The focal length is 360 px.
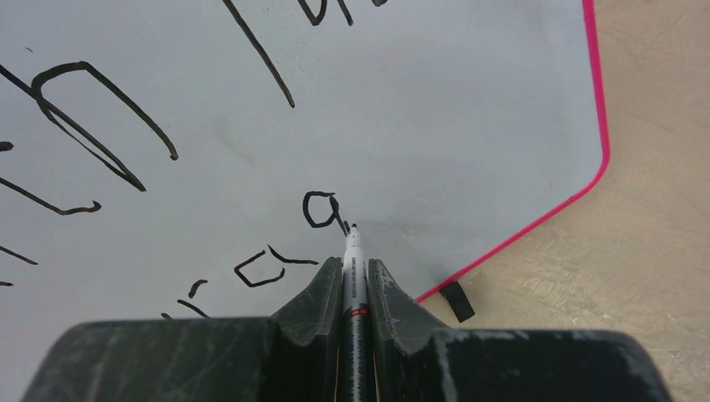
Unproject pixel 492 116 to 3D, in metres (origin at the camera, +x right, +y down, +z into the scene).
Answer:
(0.066, -0.045, 0.182)

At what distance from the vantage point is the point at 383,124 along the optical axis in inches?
6.72

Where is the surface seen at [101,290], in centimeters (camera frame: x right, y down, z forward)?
(-13.4, 4.3, 18.5)

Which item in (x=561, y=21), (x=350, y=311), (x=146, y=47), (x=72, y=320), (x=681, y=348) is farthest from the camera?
(x=681, y=348)

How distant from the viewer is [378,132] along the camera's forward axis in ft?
0.566

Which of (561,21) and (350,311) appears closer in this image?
(350,311)

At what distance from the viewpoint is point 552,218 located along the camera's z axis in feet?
0.874

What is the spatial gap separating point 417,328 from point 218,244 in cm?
13.9

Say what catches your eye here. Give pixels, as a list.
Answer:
- black-tipped marker (352,252)

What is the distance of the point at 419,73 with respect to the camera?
0.161 metres

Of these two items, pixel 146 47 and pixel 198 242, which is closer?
pixel 146 47

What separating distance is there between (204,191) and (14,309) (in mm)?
116

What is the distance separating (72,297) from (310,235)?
12.5 cm

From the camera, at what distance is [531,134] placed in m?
0.194

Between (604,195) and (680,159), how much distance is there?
0.182ft

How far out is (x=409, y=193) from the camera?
196 mm

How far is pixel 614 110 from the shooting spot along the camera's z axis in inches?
10.79

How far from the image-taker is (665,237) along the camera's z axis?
0.801 ft
